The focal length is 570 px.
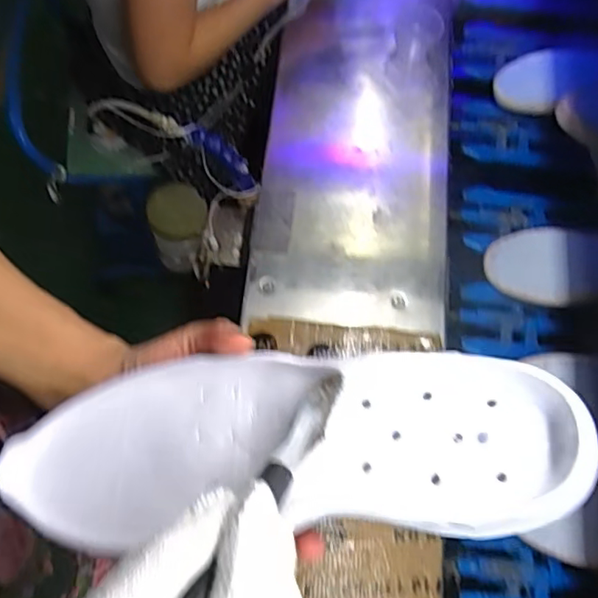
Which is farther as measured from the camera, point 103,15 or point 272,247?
point 103,15

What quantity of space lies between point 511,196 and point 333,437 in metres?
0.578

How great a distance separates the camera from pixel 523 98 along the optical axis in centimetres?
79.3

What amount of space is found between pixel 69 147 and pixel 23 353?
2.409 feet

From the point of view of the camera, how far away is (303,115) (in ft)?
2.532

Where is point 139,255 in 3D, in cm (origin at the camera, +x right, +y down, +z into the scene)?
(-34.9, -9.6, 124.4)

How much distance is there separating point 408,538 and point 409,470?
0.343m

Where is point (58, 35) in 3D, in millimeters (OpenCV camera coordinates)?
(-477, -523, 1129)

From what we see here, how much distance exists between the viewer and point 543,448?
0.259 m

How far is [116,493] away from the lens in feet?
0.930

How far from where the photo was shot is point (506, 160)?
780mm

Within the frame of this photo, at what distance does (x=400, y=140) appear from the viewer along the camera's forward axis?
72.7 centimetres

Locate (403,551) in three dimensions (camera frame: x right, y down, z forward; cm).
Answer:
(10.3, 24.9, 56.4)

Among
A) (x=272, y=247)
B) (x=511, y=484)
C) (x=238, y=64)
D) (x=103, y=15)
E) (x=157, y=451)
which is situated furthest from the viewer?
(x=238, y=64)

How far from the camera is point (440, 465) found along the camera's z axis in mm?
267

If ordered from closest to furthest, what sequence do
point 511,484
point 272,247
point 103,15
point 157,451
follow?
point 511,484 → point 157,451 → point 272,247 → point 103,15

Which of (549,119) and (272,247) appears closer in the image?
(272,247)

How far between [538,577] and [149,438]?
49.7cm

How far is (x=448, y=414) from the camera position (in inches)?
10.81

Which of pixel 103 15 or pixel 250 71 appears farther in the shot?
pixel 250 71

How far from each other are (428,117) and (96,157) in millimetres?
550

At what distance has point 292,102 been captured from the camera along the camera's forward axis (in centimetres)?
78.3

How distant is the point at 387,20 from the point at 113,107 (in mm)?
425
